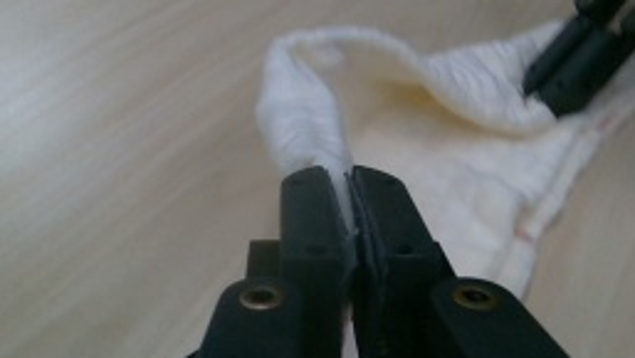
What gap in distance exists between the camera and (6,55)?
0.271m

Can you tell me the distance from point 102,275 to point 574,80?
215 millimetres

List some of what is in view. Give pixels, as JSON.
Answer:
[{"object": "cloth", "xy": [307, 109]}]

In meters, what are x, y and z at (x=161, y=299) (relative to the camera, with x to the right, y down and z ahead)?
(-0.055, 0.043, 0.187)

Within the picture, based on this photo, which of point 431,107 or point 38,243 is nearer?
point 38,243

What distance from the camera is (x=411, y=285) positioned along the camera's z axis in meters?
0.075

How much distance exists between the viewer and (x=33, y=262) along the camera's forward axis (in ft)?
0.633

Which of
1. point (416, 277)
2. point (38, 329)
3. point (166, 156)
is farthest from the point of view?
point (166, 156)

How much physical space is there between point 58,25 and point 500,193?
0.246 metres

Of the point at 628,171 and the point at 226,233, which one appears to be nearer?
the point at 226,233

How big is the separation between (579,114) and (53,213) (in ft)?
0.775

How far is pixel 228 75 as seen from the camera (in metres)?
0.268

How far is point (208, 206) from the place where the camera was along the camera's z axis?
215mm

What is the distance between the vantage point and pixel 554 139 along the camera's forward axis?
0.245m

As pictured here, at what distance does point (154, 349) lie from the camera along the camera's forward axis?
6.91 inches

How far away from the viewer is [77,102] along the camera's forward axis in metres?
0.251

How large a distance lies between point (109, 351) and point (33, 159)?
10.0cm

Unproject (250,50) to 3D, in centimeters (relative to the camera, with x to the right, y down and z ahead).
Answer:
(-3.6, -6.8, 28.3)
